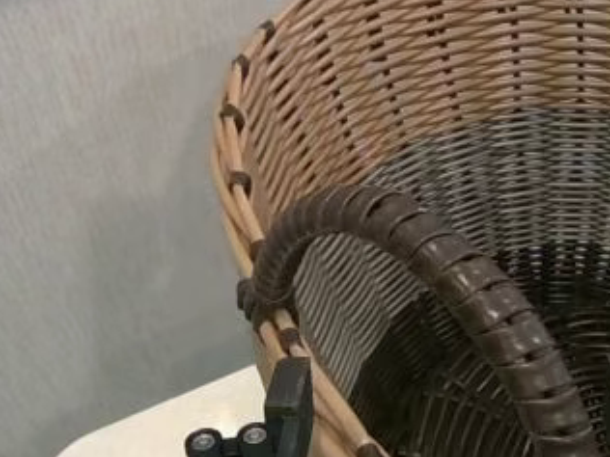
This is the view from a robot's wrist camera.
- Find the distance between the spot at column 134, row 270 and the camera. Measure in cm. Just the number.
= 61.5
- I'm trying to tell which is farther from the camera, the spot at column 568, row 174 or the spot at column 166, row 178.
= spot at column 166, row 178
- Which is closer: the spot at column 549, row 434, the spot at column 122, row 388?
= spot at column 549, row 434
- dist the spot at column 549, row 434 to the spot at column 122, row 388? Measure in cm. Just the number.
= 61.0
- what is distance of the spot at column 539, row 241 to the camera
Measure in cm. Just the number.
= 50.8
- What is the depth value of the spot at column 72, row 12? Measure in cm. Just the number.
= 44.9
